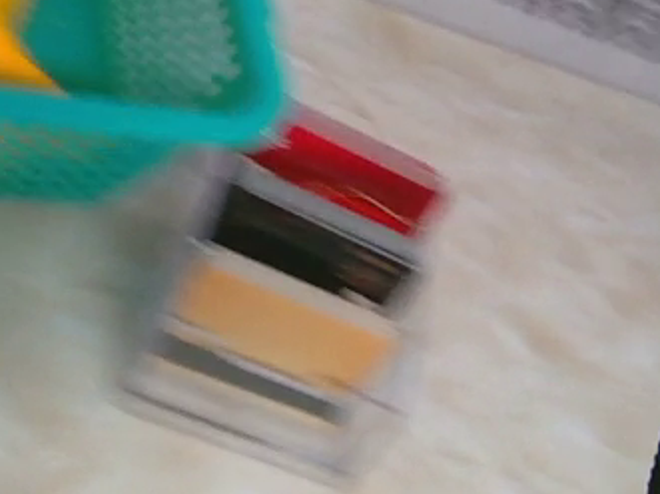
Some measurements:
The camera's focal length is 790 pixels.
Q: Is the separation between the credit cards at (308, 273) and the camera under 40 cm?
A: yes
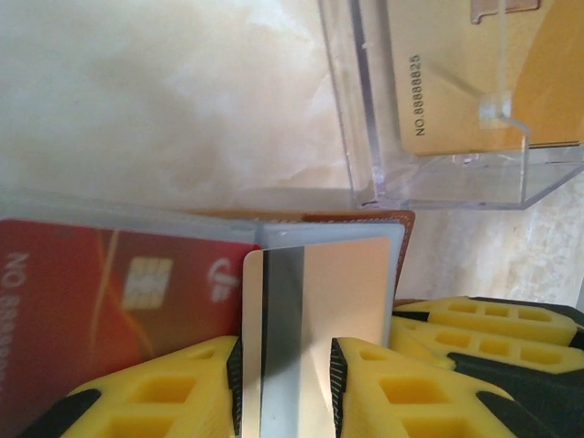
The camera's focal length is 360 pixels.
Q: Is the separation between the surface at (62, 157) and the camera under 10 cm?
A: yes
